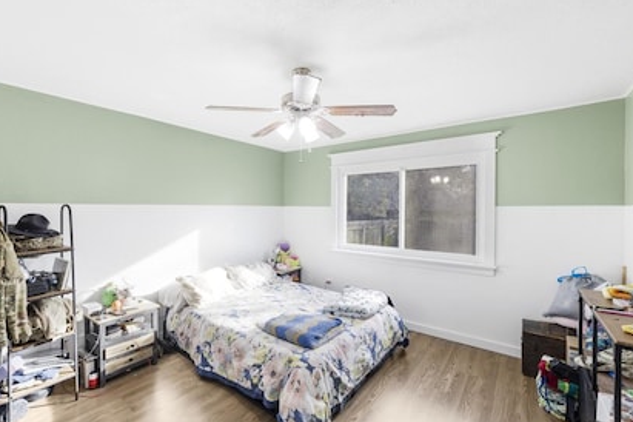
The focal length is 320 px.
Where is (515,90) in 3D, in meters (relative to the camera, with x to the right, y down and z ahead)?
(1.55, -0.96, 2.60)

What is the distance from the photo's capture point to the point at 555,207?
3049mm

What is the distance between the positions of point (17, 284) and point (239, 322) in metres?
1.56

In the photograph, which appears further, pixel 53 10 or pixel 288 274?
pixel 288 274

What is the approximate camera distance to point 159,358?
2952mm

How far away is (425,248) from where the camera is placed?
380cm

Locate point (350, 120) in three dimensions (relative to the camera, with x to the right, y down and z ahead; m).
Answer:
(0.34, -0.96, 3.39)

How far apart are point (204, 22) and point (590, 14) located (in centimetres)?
189

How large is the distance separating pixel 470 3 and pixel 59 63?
2476mm

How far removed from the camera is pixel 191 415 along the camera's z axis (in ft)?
7.20

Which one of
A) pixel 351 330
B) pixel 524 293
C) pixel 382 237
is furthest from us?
pixel 382 237

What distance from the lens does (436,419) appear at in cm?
225

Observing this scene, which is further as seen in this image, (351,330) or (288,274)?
(288,274)

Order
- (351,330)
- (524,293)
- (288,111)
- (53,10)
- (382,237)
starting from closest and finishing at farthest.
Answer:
(53,10)
(288,111)
(351,330)
(524,293)
(382,237)

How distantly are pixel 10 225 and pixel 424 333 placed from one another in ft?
13.2

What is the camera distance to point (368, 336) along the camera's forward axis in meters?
2.69

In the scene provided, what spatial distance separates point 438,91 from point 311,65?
113 centimetres

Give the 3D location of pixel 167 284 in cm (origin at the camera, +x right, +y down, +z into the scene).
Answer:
(-164, 79, 334)

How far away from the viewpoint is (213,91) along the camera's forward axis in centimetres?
251

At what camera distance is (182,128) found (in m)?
3.52

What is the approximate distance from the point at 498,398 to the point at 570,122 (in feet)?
7.97

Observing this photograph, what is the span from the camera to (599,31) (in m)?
1.77

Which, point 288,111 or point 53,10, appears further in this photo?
point 288,111
